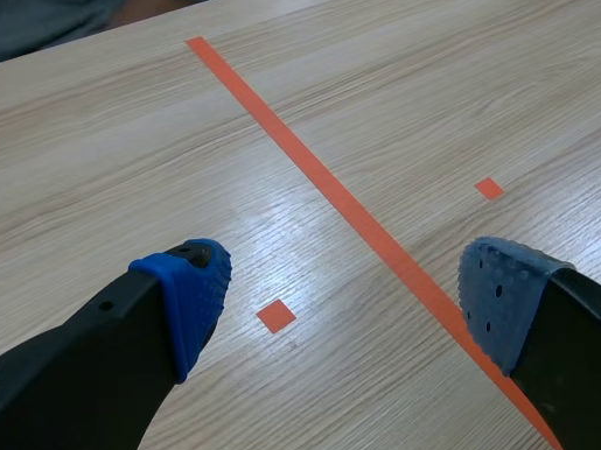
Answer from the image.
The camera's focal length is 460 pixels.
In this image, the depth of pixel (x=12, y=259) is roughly 340 mm.
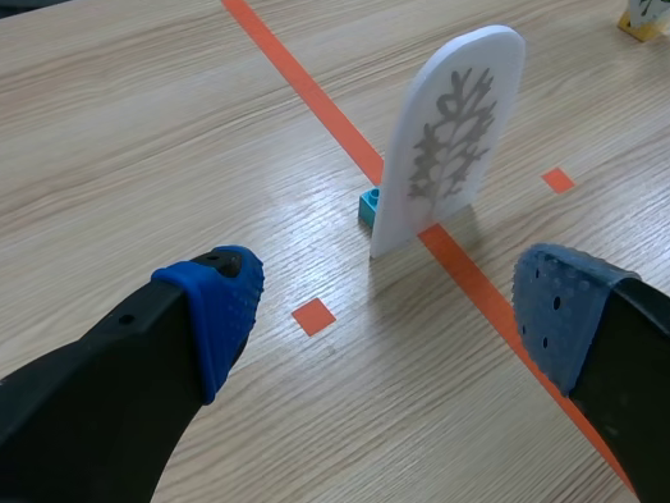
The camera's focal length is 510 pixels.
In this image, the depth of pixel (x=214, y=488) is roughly 263 mm.
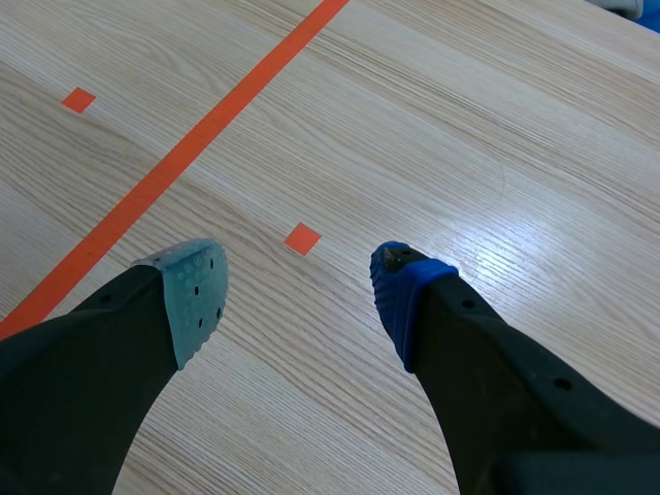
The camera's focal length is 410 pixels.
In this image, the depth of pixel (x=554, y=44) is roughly 398 mm.
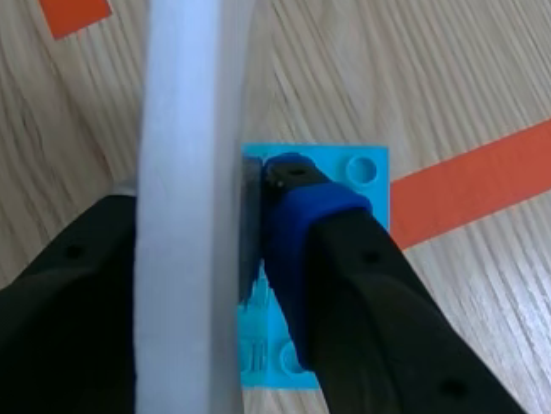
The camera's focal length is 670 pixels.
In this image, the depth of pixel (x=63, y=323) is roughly 85 mm.
